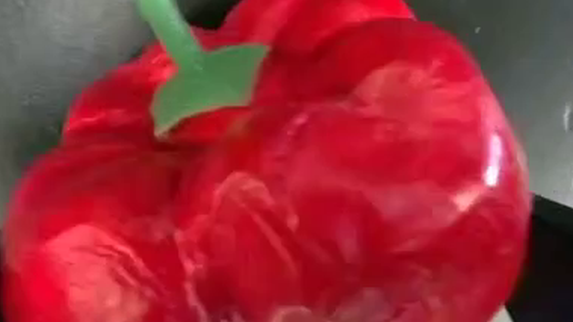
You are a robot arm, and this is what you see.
Tell me which of the point at 445,201 and the point at 180,5 sits nearer to the lens. Answer: The point at 445,201, it seems.
Depth reading at the point at 501,318? Answer: Looks like 5.7 inches.
Find out if the point at 466,224 is farther than 5 inches from the camera
Reply YES or NO. Answer: NO.
Between the point at 180,5 and the point at 445,201, how far is it? Answer: Somewhere around 2.7 inches.
